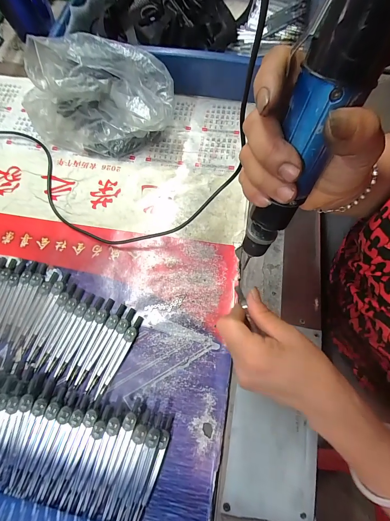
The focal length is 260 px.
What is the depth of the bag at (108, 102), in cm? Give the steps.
Edge pixels: (22, 102), (174, 103)
Physical size ≈ 23.9 cm
Size in pixels = √((174 − 22)² + (103 − 102)²) = 152 px
Distance from the camera = focal length × physical size / size in pixels = 260 × 23.9 / 152 = 40.9 cm
